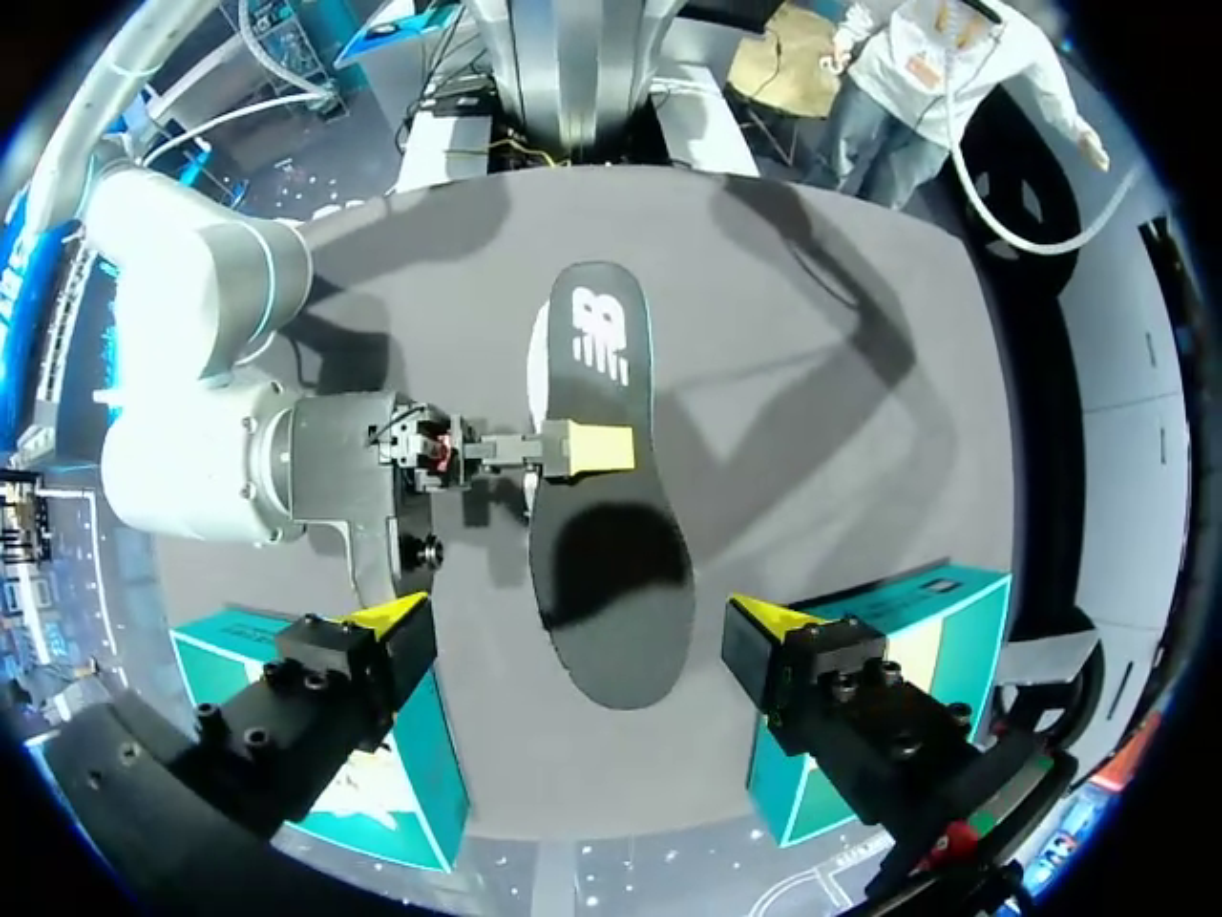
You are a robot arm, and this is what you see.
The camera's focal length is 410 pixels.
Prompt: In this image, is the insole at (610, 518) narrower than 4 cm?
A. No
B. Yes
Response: A. No

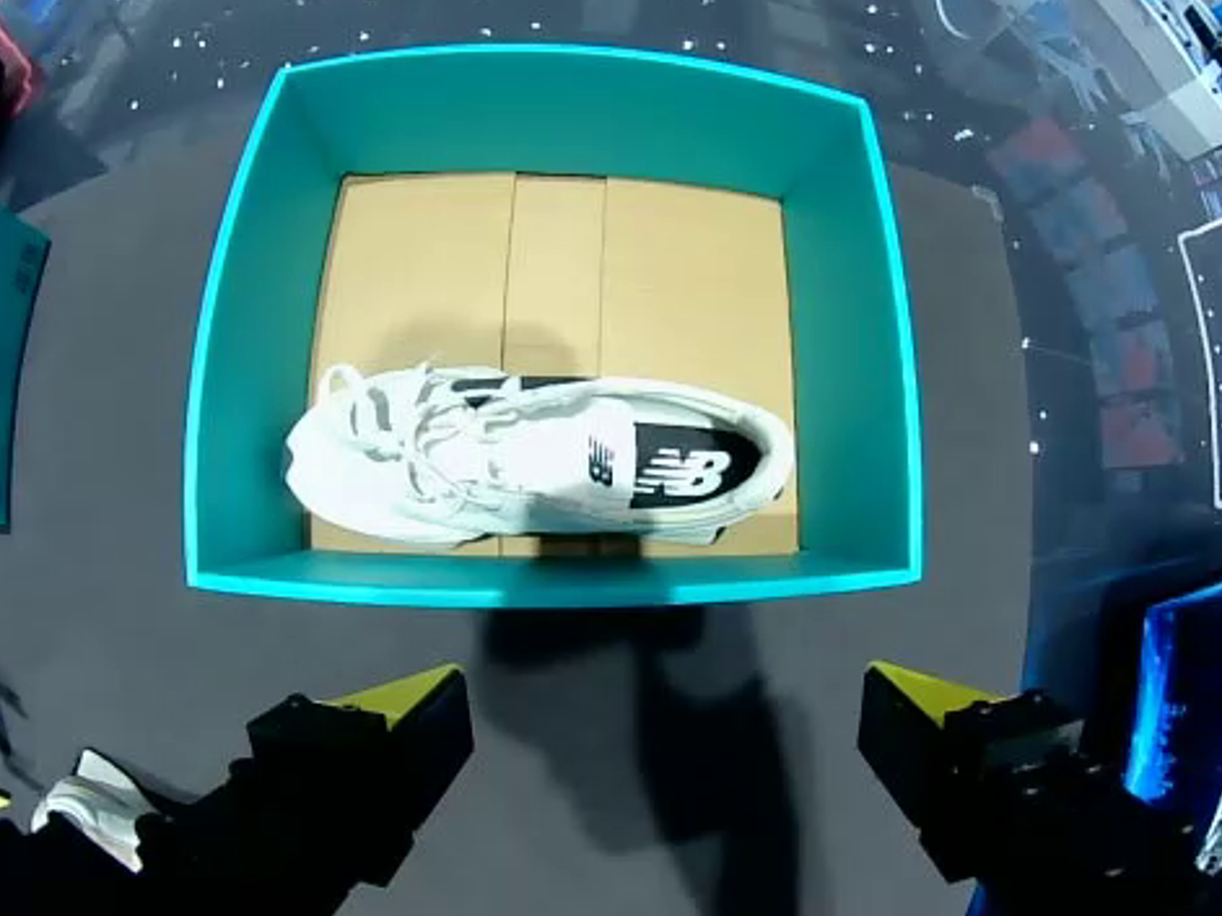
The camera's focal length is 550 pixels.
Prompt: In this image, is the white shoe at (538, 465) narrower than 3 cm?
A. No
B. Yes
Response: A. No

